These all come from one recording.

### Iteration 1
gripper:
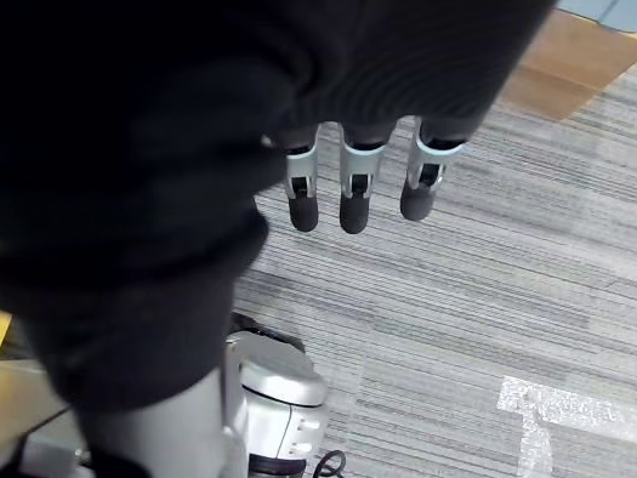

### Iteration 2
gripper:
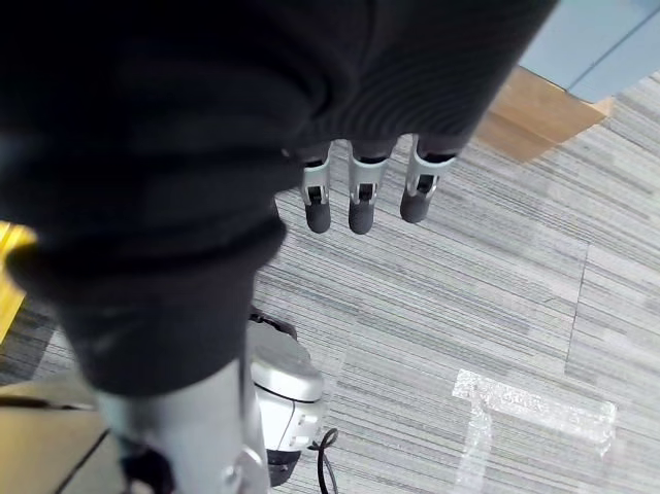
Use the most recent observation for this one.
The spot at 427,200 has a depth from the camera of 173 mm.
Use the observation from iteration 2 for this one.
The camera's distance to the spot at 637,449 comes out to 708 mm.
